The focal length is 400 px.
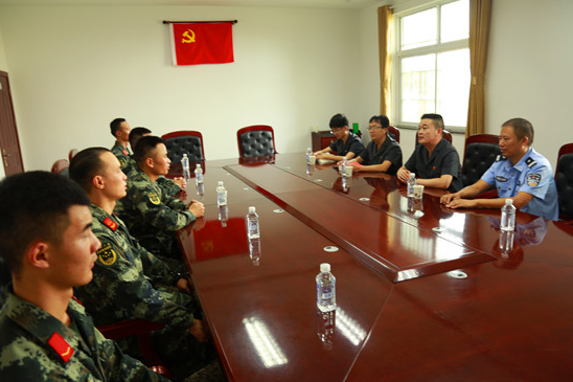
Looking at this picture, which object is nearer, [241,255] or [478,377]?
[478,377]

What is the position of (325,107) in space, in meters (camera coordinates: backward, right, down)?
(-7.38, 0.72, -1.53)

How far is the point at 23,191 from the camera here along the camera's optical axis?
83 cm

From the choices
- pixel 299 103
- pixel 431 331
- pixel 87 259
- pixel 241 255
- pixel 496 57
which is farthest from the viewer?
pixel 299 103

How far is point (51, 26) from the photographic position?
5870 millimetres

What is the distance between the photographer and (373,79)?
278 inches

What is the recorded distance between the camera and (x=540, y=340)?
104 cm

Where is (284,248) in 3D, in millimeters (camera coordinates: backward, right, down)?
(-1777, -7, 254)

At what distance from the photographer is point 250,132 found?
530cm

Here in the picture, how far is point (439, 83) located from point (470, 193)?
3.86 meters

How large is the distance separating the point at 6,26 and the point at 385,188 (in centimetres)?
590

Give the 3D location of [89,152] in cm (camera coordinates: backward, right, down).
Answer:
(-164, -80, -16)

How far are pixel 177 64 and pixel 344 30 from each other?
303 centimetres

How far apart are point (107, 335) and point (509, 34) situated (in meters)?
5.00

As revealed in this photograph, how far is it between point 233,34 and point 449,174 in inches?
194

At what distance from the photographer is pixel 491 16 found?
4742mm

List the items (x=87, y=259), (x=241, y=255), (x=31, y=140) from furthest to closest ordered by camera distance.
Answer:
(x=31, y=140) > (x=241, y=255) > (x=87, y=259)

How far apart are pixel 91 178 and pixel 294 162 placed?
9.04 ft

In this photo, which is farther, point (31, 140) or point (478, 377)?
point (31, 140)

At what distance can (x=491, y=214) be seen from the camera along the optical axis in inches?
84.4

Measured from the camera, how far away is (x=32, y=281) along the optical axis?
0.83 metres

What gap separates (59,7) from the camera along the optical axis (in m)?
5.86
